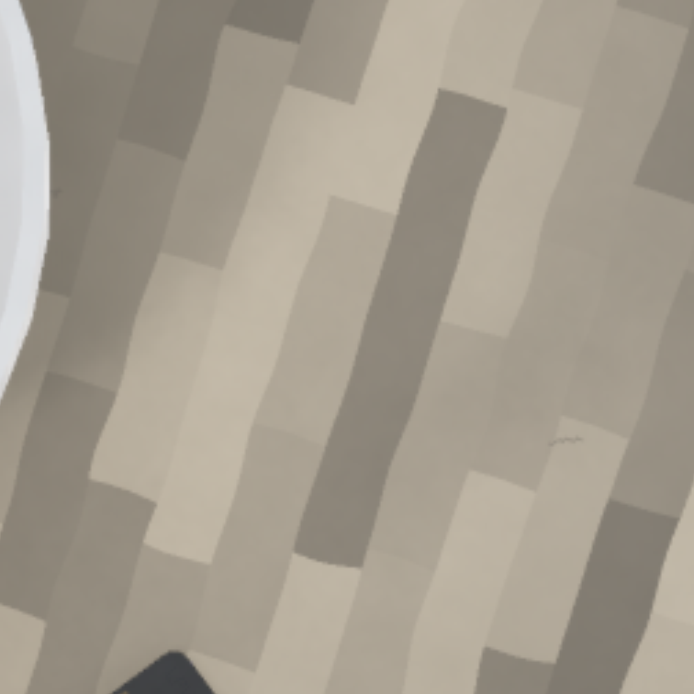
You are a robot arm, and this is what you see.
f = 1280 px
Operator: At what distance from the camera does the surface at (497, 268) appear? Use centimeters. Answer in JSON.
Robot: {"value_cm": 24.8}
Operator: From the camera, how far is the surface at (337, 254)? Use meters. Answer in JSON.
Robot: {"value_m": 0.246}
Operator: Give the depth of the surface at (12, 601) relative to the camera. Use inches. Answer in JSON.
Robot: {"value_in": 9.5}
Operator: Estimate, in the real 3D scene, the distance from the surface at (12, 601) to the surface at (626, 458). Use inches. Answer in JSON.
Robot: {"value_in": 4.8}
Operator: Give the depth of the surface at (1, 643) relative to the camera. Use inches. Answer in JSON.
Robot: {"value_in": 9.5}
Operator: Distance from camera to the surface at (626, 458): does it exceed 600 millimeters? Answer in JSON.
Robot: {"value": false}
